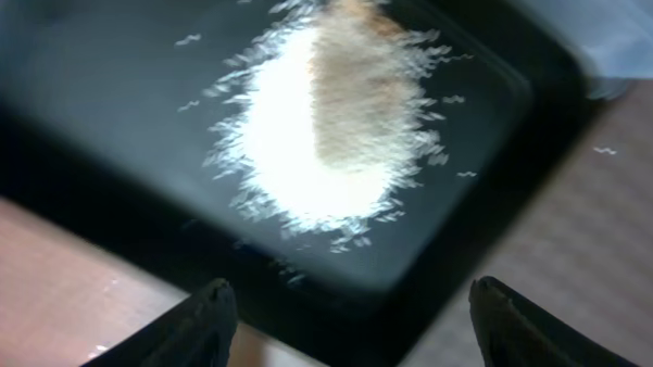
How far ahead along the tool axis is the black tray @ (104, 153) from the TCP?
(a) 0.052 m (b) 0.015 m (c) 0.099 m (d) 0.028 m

(c)

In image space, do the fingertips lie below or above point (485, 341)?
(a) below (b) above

(b)

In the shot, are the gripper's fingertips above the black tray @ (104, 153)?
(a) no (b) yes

(a)

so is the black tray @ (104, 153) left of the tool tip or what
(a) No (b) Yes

(b)

